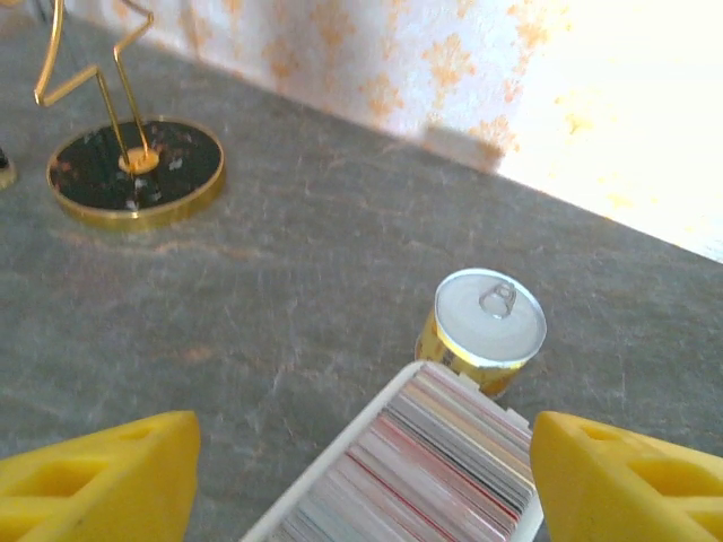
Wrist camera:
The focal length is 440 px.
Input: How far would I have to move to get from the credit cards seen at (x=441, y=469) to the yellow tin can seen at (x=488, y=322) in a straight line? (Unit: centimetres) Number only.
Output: 10.0
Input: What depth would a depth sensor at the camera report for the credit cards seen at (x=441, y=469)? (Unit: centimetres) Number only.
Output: 22.5
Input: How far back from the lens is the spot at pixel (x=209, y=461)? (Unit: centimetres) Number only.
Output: 26.8
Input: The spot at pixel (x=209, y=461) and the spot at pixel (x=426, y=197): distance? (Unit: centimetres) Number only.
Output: 31.4
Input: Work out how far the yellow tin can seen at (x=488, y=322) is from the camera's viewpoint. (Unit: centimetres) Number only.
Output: 28.7
